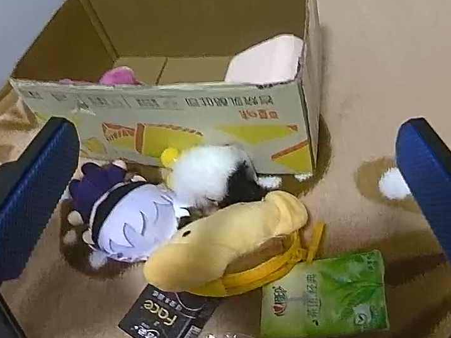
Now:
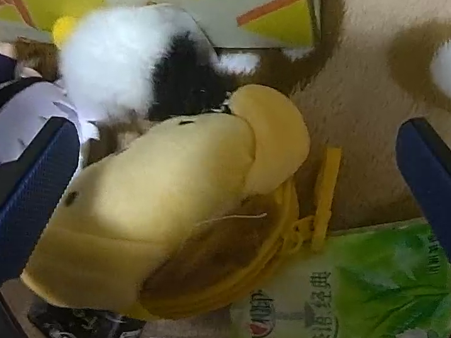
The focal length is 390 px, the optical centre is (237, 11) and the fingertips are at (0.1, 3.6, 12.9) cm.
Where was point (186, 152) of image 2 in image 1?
[245, 214]
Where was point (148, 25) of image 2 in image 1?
[226, 156]
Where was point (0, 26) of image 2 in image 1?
[110, 148]
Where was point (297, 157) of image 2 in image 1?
[301, 221]
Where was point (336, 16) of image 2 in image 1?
[326, 155]
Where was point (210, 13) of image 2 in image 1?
[257, 152]
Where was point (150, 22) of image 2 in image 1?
[226, 154]
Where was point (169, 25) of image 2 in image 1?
[236, 157]
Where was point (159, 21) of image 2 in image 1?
[231, 154]
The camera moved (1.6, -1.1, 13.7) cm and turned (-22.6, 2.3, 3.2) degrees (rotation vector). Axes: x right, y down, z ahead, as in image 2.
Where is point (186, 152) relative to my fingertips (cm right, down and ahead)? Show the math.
In image 1: (245, 214)
Lens distortion: too large to triangulate
Depth ≈ 10.8 cm
Right of the camera ≈ -1.5 cm
Down from the camera ≈ 4.1 cm
Offset = (right, down, depth) − fingertips = (-1.5, 4.1, 10.8) − (0.1, 3.6, 12.9) = (-1.6, 0.5, -2.1) cm
Between the fingers? yes
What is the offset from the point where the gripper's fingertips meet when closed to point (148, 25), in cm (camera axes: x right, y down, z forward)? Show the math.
In image 1: (226, 156)
Lens distortion: small
Without the rotation = (226, 156) rotated by (22.6, -2.3, -3.2) degrees = (215, -3)
Shift in x = 215 − 148 = 67 px
Pixels from centre = 215 − 237 = -22 px
Depth = (focal length × move right − pixels from centre × move ahead) ÷ shift = (390 × 1.6 − (-22) × 13.7) ÷ 67 = (624 − (-301.4)) ÷ 67 = 925.4 ÷ 67 = 13.8 cm
Right of the camera = (x − centre x) × depth ÷ focal length = (148 − 237) × 13.8 ÷ 390 = -3.1 cm
Down from the camera = (y − centre y) × depth ÷ focal length = (25 − 11) × 13.8 ÷ 390 = 0.5 cm
Offset = (right, down, depth) − fingertips = (-3.1, 0.5, 13.8) − (0.1, 3.6, 12.9) = (-3.2, -3.1, 0.9) cm
Between the fingers? no
